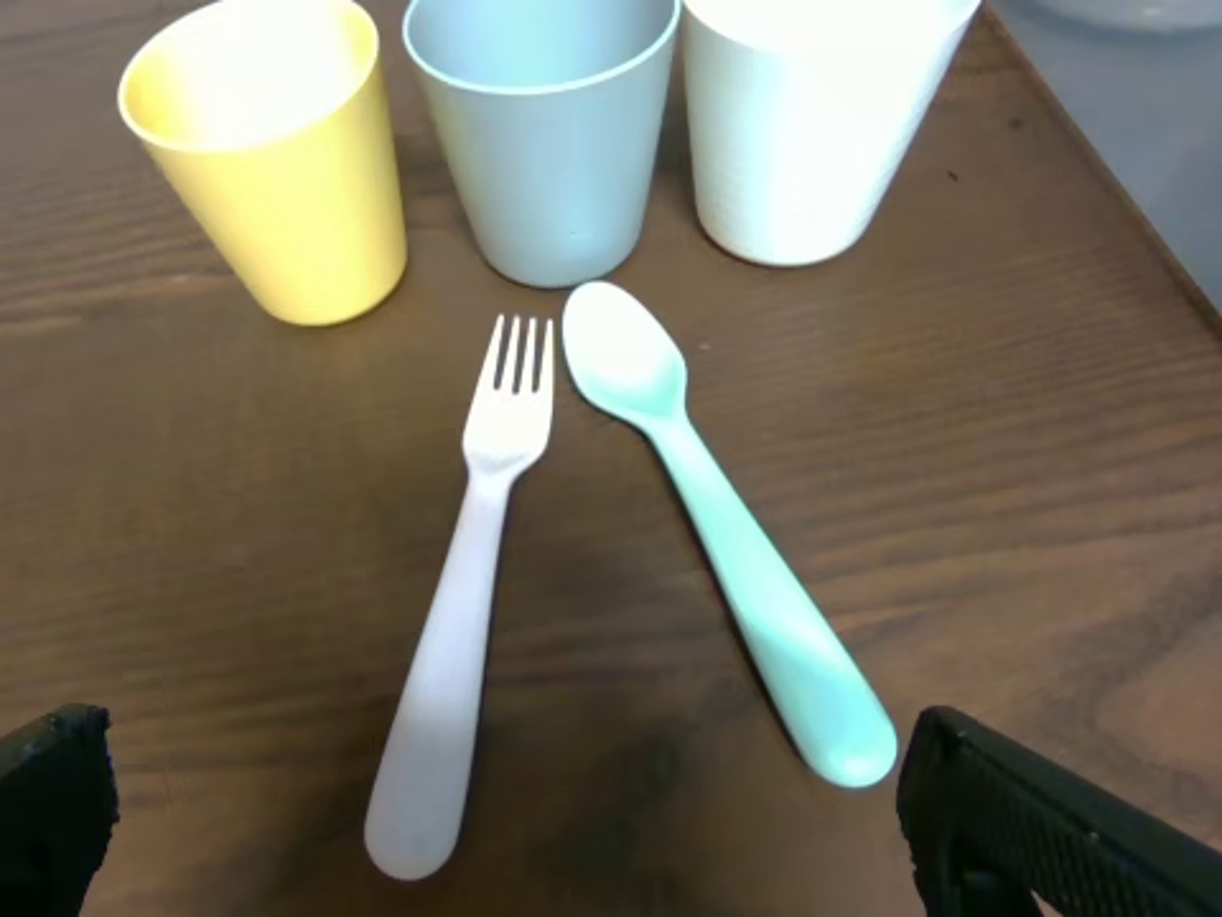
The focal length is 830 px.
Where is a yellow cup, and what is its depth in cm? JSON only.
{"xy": [253, 98], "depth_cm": 26.7}
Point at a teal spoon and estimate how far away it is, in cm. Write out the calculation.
Position in the image: (627, 365)
Edge pixels: (578, 288), (877, 777)
Size in the image = sqrt((877 - 578)^2 + (777 - 288)^2) = 573 px
Real size: about 16.5 cm
Depth = focal length * real size / size in the image = 830 * 16.5 / 573 = 23.9 cm
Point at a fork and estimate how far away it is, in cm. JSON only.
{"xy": [418, 798], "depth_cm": 19.5}
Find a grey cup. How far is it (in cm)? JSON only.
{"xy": [535, 64], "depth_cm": 27.3}
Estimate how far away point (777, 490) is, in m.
0.23
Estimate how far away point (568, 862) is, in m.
0.19
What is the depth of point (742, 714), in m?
0.20
